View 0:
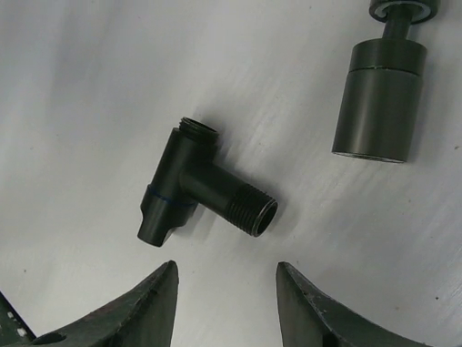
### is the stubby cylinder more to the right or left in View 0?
right

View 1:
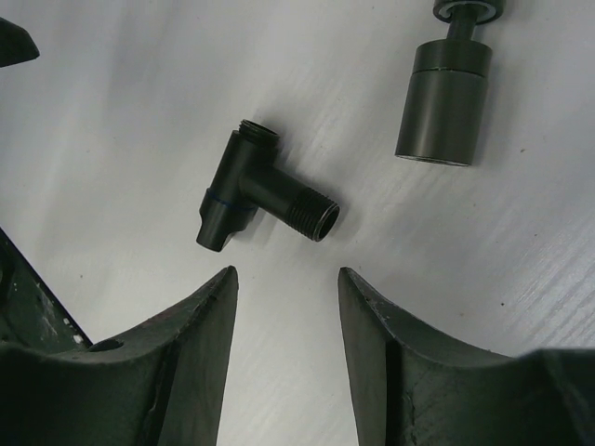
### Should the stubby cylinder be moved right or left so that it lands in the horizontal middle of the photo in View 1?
left

